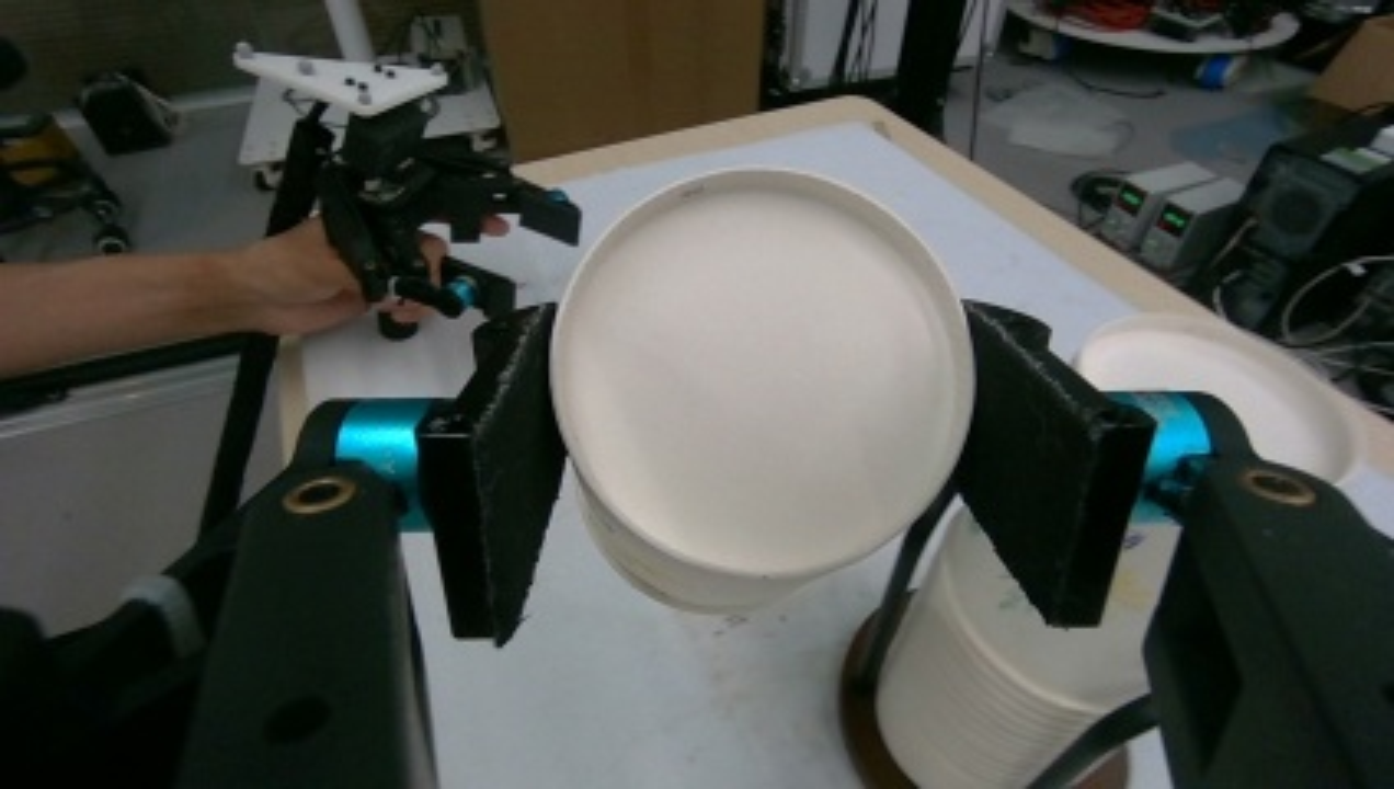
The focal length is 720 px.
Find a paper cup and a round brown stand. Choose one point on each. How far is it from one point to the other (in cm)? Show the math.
Paper cup: at (761, 353), depth ≈ 9.9 cm
Round brown stand: at (853, 715), depth ≈ 27.1 cm
Gap across the image ≈ 13.8 cm
Depth gap = 27.1 − 9.9 = 17.2 cm
Total distance = √(gap across the image² + depth gap²) = √(13.8² + 17.2²) = 22.1 cm
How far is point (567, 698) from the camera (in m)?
0.29
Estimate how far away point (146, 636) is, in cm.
6.2
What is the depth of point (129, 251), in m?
1.89
